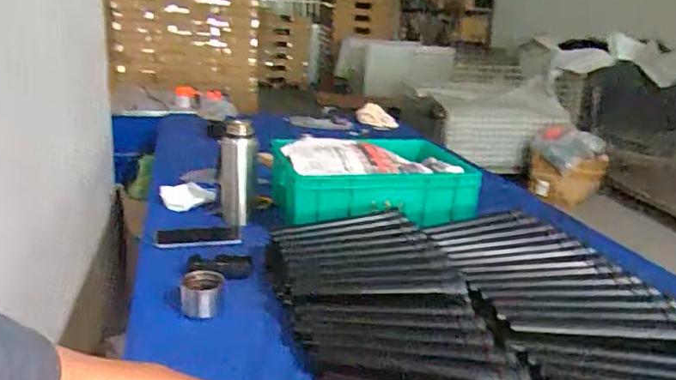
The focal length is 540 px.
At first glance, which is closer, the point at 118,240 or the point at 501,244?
the point at 501,244

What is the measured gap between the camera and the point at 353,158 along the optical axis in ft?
3.69

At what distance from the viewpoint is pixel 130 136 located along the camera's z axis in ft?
6.15

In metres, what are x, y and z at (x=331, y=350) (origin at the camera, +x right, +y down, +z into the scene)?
(-0.008, 0.207, 0.696)

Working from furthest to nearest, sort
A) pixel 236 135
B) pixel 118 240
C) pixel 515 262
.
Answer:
pixel 118 240
pixel 236 135
pixel 515 262

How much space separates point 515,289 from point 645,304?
0.558 ft

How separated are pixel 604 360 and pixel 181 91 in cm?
181.1

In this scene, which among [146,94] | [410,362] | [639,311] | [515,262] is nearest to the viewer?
[410,362]

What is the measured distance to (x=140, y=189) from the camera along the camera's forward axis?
1591 mm

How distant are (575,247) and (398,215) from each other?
30.0 cm

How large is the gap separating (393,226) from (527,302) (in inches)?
10.35

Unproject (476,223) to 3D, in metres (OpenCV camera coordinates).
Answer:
(0.256, 0.062, 0.996)

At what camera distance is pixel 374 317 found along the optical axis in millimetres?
732

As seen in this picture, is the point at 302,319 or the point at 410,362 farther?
the point at 302,319

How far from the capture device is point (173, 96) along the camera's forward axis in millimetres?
2125

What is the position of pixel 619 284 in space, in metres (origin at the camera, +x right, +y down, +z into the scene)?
(0.412, 0.138, 0.788)

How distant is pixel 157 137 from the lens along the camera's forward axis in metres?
1.83

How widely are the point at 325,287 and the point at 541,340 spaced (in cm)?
30.7

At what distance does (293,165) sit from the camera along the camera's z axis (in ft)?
3.59

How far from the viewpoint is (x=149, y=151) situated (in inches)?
72.31

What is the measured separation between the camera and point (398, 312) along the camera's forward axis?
29.03 inches

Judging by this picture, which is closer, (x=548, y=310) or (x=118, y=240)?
(x=548, y=310)

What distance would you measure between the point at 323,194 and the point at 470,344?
0.43m
